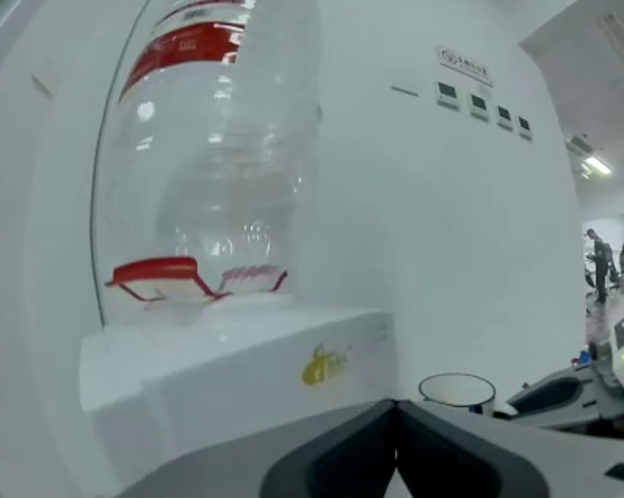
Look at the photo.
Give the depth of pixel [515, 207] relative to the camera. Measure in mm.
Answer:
591 millimetres
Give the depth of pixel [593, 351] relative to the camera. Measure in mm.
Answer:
98 millimetres
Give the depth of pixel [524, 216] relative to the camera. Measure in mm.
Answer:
592 millimetres
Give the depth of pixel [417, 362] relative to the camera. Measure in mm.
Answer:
472 millimetres
